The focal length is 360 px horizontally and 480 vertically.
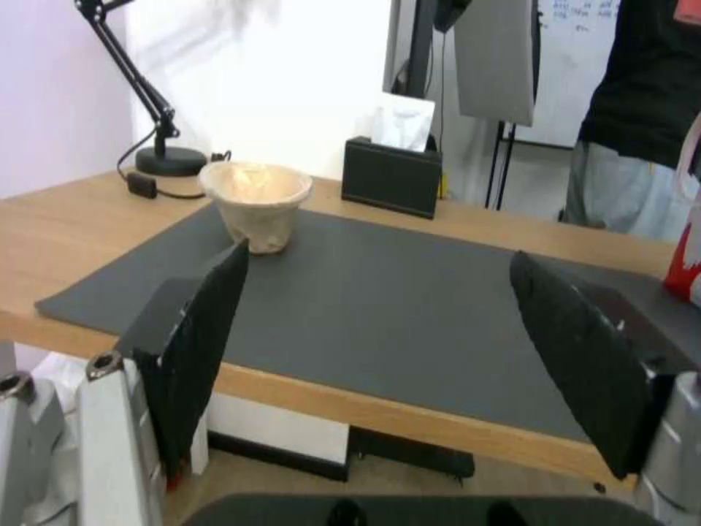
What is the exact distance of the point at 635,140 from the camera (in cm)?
111.7

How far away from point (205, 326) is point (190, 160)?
29.96 inches

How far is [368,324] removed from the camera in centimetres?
38.2

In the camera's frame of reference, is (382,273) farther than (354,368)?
Yes

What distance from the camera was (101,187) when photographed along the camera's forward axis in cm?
62.6

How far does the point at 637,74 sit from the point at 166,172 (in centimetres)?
139.6

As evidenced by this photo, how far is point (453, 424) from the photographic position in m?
0.294

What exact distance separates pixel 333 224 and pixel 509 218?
0.446 meters

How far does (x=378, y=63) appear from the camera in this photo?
84.8 centimetres

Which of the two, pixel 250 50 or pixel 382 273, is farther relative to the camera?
pixel 250 50

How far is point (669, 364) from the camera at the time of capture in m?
0.075

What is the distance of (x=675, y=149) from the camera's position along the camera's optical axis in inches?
41.79

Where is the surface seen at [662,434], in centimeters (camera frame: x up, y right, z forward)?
(-2.6, 6.6, 7.3)

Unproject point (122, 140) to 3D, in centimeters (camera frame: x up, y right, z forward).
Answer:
(27.1, -65.6, 102.2)

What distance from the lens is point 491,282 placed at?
0.507m

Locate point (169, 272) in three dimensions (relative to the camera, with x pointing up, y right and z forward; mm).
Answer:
(-6, -209, 413)

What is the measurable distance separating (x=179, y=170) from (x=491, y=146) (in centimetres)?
267.6

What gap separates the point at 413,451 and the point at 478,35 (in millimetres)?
1530

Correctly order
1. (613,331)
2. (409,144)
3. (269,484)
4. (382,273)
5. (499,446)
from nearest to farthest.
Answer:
1. (613,331)
2. (499,446)
3. (382,273)
4. (409,144)
5. (269,484)

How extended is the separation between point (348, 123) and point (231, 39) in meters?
0.334

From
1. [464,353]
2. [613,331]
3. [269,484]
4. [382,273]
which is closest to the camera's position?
[613,331]

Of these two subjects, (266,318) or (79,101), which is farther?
(79,101)

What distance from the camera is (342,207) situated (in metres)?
0.719
